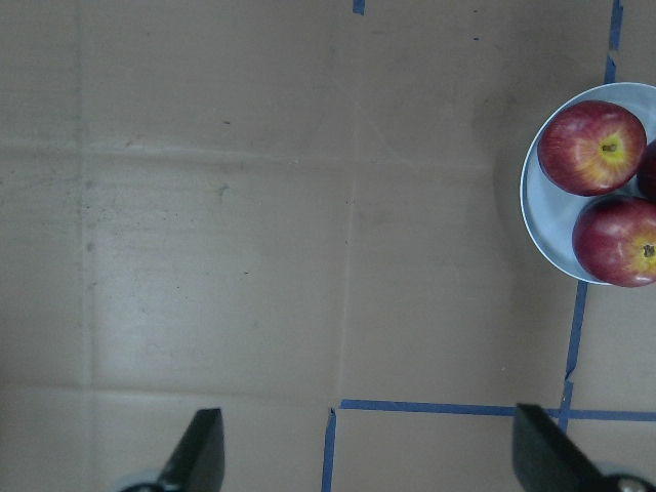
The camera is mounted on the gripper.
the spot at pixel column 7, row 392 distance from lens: 47 centimeters.
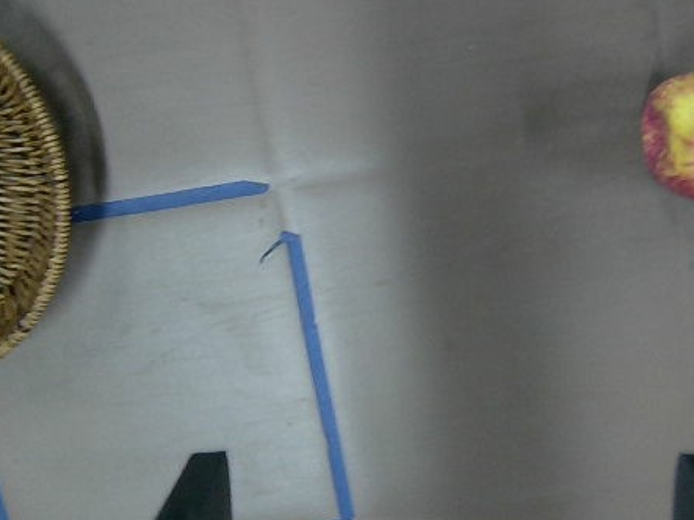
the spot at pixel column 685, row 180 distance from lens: 38 centimeters.
